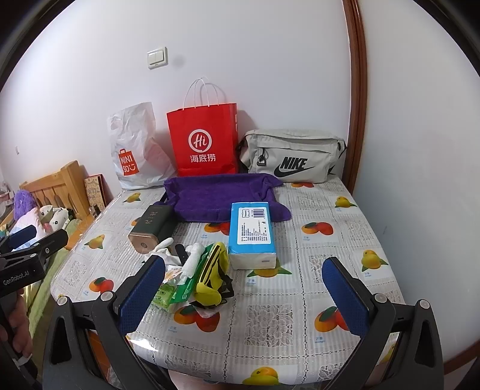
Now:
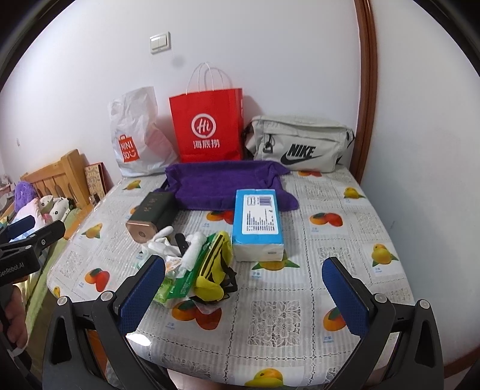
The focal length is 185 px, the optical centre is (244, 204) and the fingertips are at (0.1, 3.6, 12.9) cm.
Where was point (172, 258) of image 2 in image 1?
[173, 267]
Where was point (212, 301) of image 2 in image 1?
[211, 305]
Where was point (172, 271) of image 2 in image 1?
[173, 279]
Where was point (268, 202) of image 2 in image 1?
[262, 214]
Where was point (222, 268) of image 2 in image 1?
[220, 276]
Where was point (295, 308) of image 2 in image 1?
[287, 311]
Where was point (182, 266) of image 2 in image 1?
[183, 274]
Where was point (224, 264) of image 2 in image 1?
[221, 272]
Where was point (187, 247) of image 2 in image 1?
[187, 257]
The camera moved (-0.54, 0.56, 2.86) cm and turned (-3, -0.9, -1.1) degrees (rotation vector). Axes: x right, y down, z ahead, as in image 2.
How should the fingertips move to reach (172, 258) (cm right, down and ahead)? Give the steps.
In image 1: (173, 267)
Lens distortion: small
Corrected for the turn = (173, 267) rotated by (3, 0.9, 1.1) degrees = (176, 255)
Shift in x = 176 − 172 = 4 px, too small to triangulate
Estimated depth ≈ 30.0 cm
Right of the camera ≈ -12.7 cm
Down from the camera ≈ 9.7 cm
Offset = (right, down, depth) − fingertips = (-12.7, 9.7, 30.0) − (0.1, 3.6, 12.9) = (-12.8, 6.1, 17.1) cm
Between the fingers? no
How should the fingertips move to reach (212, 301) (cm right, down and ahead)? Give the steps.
In image 1: (211, 305)
Lens distortion: too large to triangulate
Estimated depth ≈ 26.4 cm
Right of the camera ≈ -5.0 cm
Down from the camera ≈ 15.5 cm
Offset = (right, down, depth) − fingertips = (-5.0, 15.5, 26.4) − (0.1, 3.6, 12.9) = (-5.1, 11.9, 13.5) cm
Between the fingers? no
